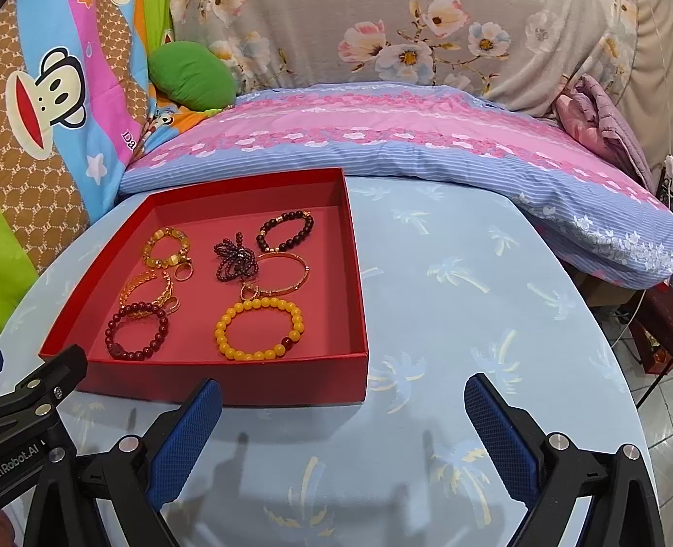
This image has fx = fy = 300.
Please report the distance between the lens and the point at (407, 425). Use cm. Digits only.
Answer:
15.3
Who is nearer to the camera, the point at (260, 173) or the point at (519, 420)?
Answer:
point at (519, 420)
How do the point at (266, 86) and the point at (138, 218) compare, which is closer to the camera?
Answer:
point at (138, 218)
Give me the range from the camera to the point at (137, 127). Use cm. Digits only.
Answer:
50.9
